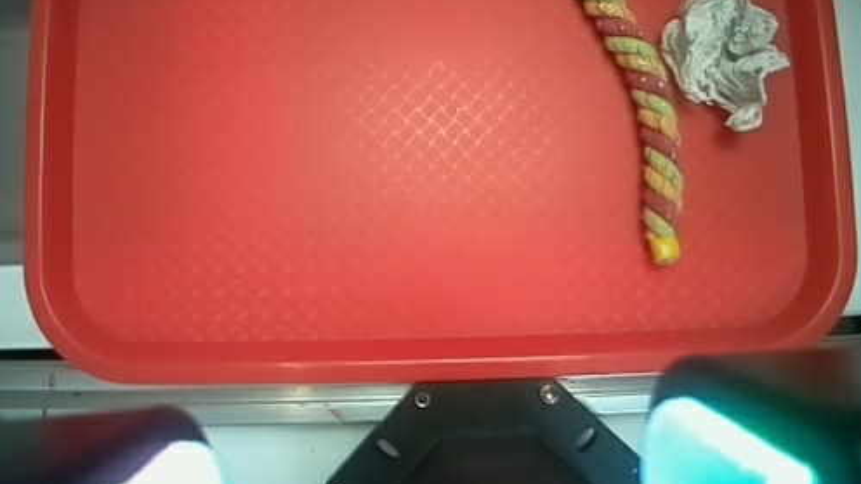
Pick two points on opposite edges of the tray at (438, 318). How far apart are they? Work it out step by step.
Real span ≈ 40.8 cm
Edge pixels: (30, 98), (841, 98)
Apparent span = 841 − 30 = 811 px
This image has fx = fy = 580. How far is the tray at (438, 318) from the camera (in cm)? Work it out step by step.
Depth = focal length × real span ÷ apparent span = 580 × 40.8 ÷ 811 = 29.2 cm
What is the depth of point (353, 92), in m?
0.284
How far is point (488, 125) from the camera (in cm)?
28.6
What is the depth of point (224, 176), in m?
0.282
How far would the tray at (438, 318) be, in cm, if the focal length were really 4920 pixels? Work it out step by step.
Depth = focal length × real span ÷ apparent span = 4920 × 40.8 ÷ 811 = 247.5 cm
